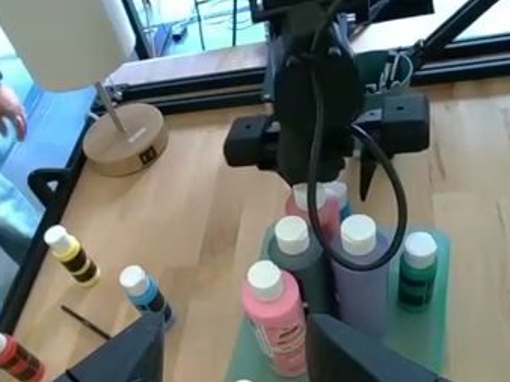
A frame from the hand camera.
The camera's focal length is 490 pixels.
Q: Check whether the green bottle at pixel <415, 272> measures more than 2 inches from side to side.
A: No.
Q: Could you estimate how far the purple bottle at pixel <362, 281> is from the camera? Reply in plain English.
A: Roughly 16.4 inches.
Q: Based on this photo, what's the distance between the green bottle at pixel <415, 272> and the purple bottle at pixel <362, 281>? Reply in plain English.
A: It's about 2.8 inches.
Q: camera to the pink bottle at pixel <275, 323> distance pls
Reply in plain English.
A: Maybe 16.3 inches.
